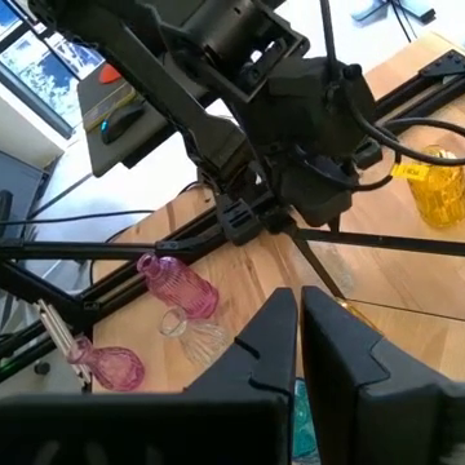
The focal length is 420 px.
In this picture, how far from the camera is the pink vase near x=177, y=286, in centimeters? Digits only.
56.9
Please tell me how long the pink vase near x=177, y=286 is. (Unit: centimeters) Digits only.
13.0
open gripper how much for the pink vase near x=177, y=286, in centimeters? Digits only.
5.8
